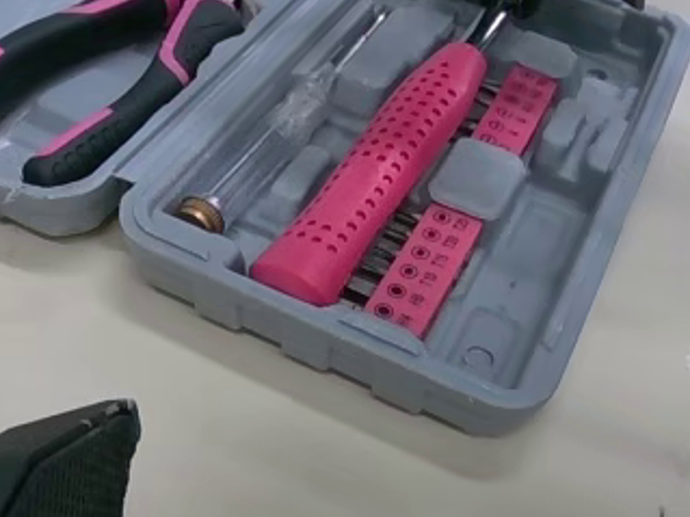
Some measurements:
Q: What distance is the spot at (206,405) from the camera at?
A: 0.208m
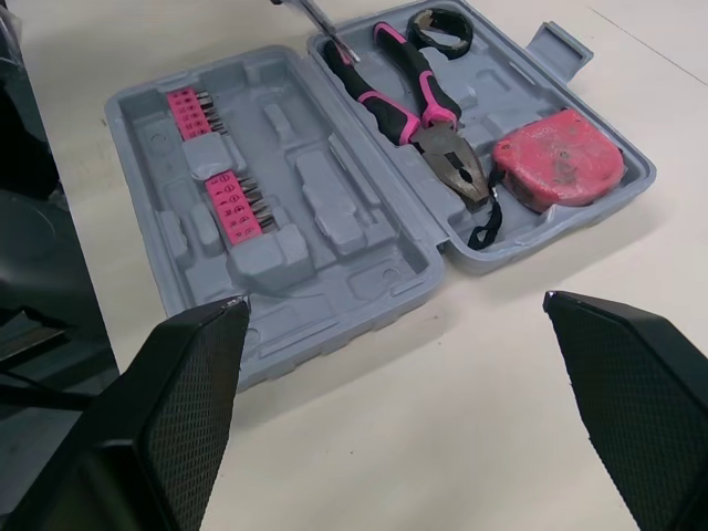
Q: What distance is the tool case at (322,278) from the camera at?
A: 0.203m
